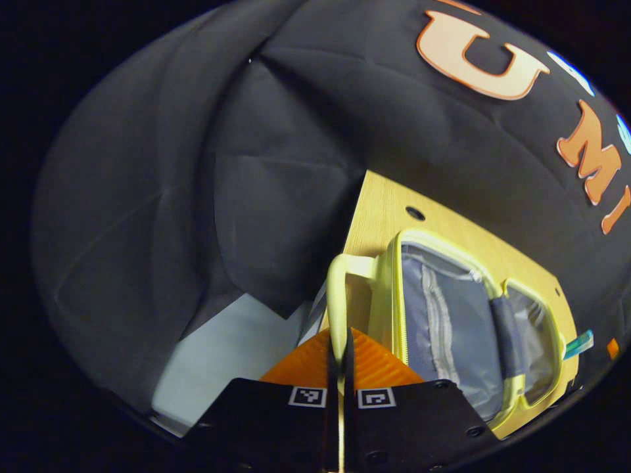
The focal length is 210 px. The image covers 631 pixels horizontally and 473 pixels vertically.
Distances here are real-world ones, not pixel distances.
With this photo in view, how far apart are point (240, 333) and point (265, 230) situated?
1.934 ft

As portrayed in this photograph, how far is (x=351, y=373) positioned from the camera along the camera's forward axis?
8.6cm

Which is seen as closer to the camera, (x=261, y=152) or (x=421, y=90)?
(x=421, y=90)

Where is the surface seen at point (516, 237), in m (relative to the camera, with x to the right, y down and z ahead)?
(0.720, 0.000, 0.498)

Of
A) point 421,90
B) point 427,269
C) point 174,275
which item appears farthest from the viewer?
point 174,275

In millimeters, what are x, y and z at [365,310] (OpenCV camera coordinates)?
(54, 94, 217)

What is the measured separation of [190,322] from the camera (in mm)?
713

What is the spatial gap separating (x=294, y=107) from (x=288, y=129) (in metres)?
0.073

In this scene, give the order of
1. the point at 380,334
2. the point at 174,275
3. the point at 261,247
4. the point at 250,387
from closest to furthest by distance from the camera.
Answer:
the point at 250,387 → the point at 380,334 → the point at 174,275 → the point at 261,247

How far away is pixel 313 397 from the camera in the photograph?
6.2cm

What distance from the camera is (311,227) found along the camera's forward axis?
69.5cm

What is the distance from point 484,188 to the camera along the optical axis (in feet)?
1.481

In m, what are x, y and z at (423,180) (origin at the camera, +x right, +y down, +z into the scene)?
(0.308, -0.188, 0.530)

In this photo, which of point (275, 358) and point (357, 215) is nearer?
point (357, 215)

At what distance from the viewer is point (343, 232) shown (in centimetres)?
73.2

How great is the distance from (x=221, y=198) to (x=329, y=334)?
1.857ft

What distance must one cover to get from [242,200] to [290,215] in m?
0.163

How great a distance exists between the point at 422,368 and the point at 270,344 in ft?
2.821

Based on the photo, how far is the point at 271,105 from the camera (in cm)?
43.9

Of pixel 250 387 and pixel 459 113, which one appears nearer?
pixel 250 387

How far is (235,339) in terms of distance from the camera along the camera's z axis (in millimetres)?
816

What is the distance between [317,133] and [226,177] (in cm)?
29.1

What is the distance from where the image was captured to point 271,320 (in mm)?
928
